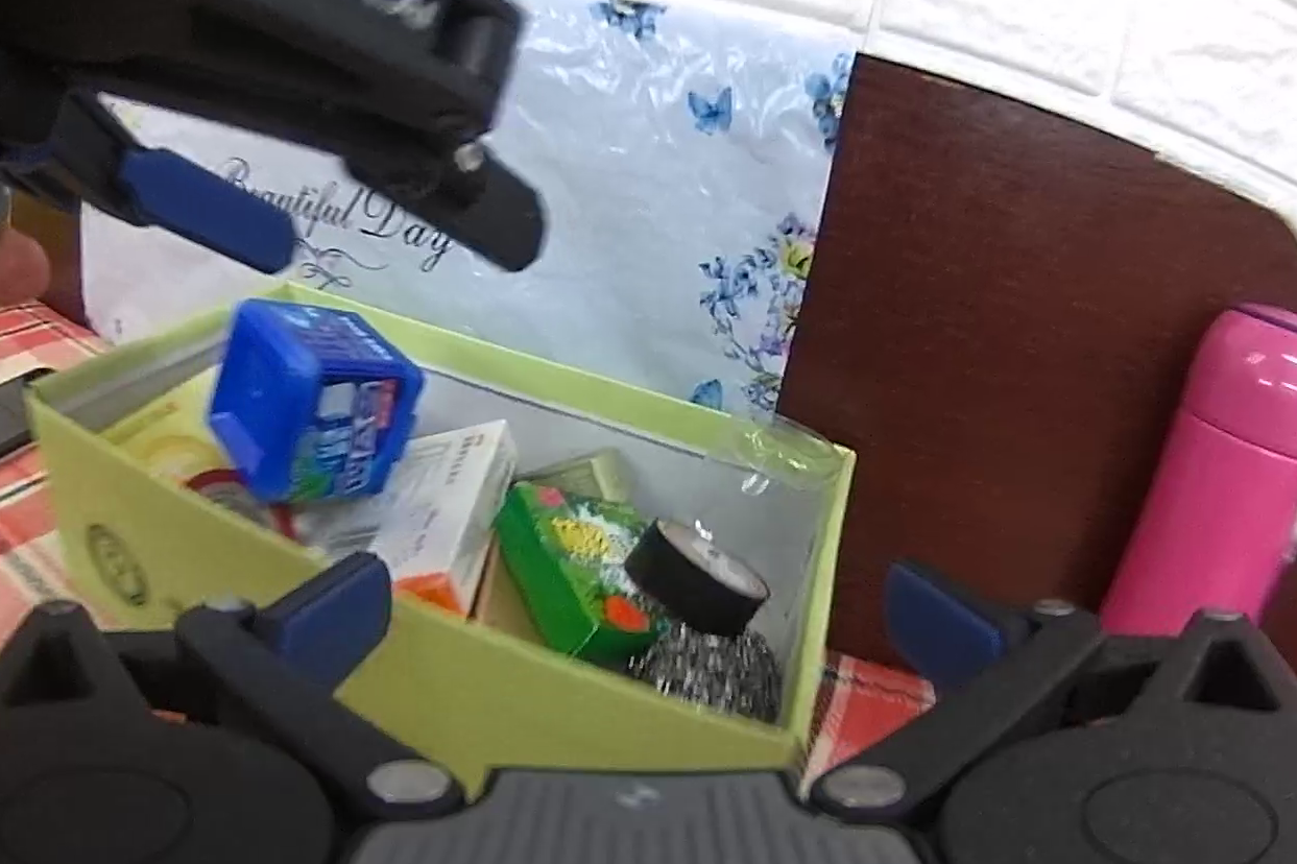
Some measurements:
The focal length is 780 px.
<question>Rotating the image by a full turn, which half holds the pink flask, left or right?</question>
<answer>Right.</answer>
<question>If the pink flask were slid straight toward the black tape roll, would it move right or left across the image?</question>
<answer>Left.</answer>
